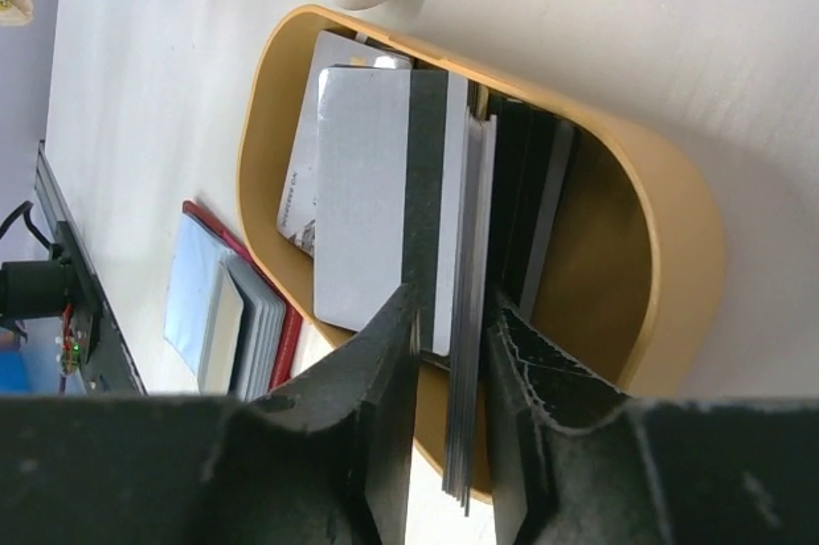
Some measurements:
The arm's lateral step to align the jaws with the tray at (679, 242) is 2 inches right.
